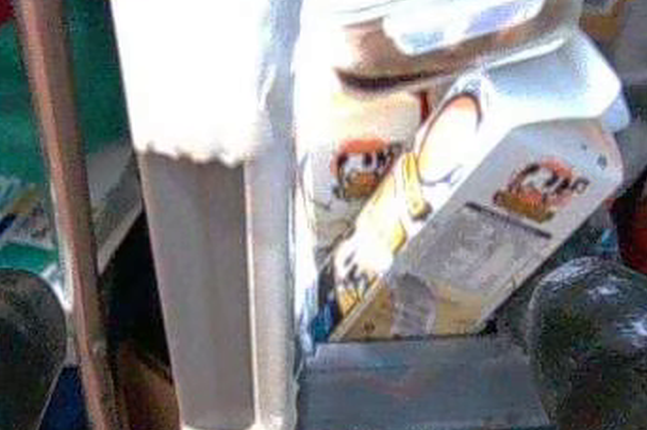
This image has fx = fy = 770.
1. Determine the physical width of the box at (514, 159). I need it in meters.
0.086 m
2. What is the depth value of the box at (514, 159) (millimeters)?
340 mm
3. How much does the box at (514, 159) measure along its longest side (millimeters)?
192 mm
